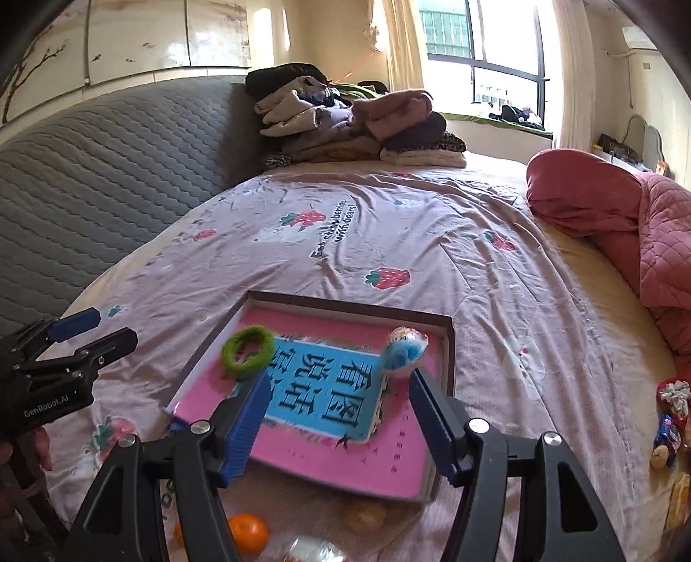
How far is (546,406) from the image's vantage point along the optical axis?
22.2 centimetres

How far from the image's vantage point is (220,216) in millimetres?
718

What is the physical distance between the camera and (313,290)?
43.7 centimetres

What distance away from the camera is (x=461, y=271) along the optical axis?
44.2cm

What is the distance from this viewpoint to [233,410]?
0.082 m

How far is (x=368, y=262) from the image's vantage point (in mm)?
482

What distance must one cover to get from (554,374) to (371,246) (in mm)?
389

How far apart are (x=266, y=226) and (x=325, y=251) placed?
20.5cm

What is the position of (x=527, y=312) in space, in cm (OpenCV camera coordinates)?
(28.2, 4.2, 34.7)

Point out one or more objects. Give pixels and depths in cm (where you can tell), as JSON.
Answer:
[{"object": "shallow brown box", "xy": [450, 347], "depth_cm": 29.2}, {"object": "green fuzzy ring", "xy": [248, 350]}, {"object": "orange", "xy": [248, 533]}]

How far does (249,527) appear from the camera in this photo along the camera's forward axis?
0.140 m

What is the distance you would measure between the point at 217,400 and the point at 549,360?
425 millimetres

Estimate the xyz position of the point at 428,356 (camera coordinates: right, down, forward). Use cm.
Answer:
(10.0, 9.0, 30.6)

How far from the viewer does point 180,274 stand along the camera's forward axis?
1.657 ft

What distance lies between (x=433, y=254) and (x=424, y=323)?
0.629 ft

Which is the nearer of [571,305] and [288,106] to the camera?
[571,305]

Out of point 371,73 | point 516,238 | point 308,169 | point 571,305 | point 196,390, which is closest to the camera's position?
point 196,390

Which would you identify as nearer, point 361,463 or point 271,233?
point 361,463
